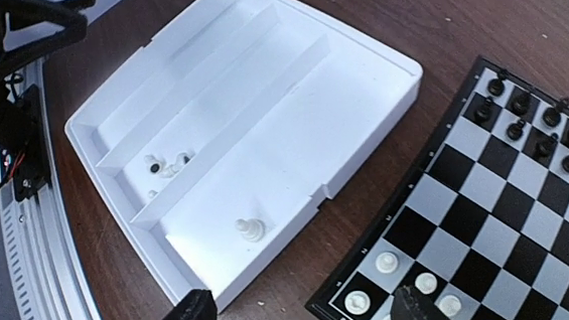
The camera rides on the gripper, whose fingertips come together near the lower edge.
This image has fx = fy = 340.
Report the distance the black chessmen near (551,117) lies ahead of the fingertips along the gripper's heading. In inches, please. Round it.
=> Roughly 7 inches ahead of the tips.
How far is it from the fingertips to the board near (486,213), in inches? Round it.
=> The fingertips are 8 inches from the board.
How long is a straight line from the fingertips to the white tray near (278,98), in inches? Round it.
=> That's about 10 inches.
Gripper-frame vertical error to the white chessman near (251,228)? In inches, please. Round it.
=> It's 4 inches down in the gripper's frame.
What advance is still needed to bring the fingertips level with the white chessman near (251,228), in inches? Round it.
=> The white chessman near (251,228): 6 inches.
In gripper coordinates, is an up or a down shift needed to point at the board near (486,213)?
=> Shift down.
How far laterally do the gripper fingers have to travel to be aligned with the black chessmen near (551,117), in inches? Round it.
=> Looks like 9 inches right.
